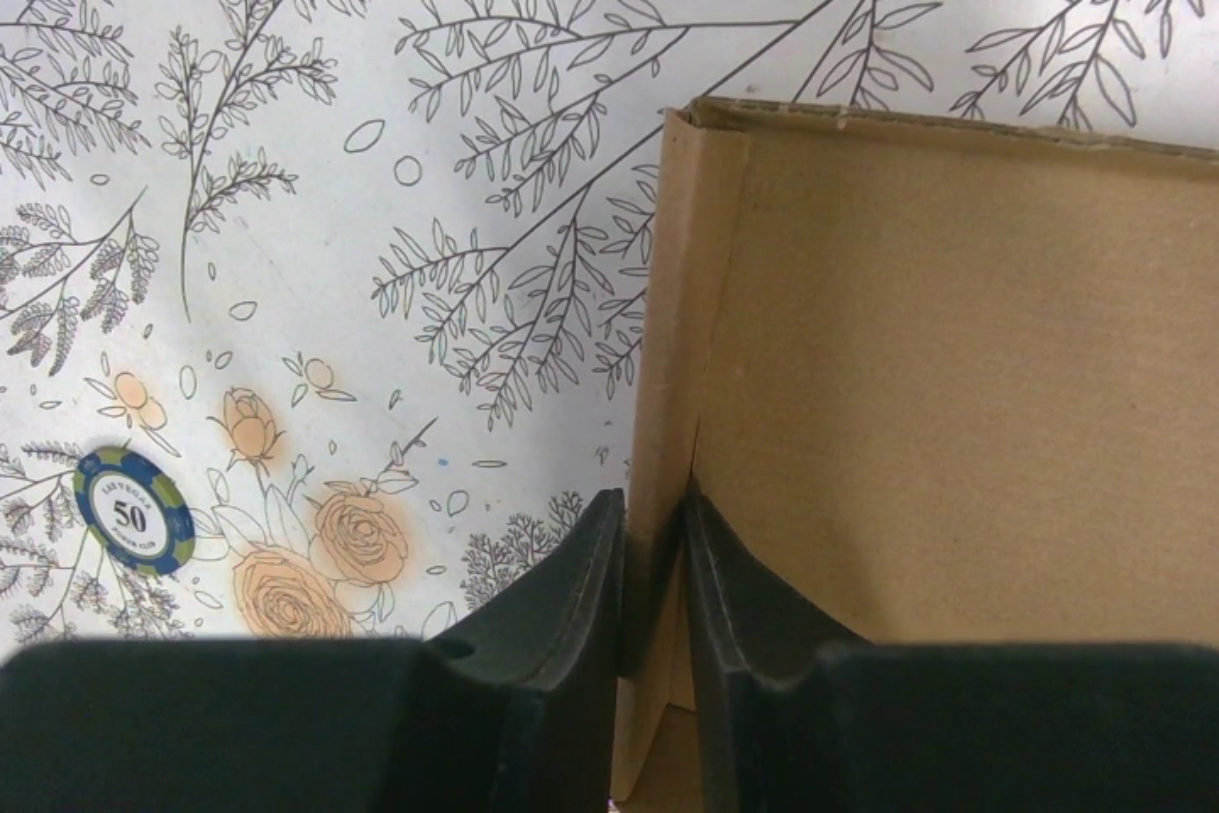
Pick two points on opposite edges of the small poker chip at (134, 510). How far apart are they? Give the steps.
Real size ≈ 4.0 cm
Edges: (86, 455), (182, 565)
Apparent size = sqrt((182 - 86)^2 + (565 - 455)^2) = 146 px
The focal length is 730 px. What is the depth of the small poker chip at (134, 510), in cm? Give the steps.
Distance from the camera = focal length * real size / apparent size = 730 * 4.0 / 146 = 20.0 cm
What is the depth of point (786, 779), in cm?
4.9
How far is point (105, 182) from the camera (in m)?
0.168
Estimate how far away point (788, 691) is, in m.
0.042
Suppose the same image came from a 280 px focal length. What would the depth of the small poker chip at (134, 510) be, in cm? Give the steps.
Distance from the camera = focal length * real size / apparent size = 280 * 4.0 / 146 = 7.7 cm
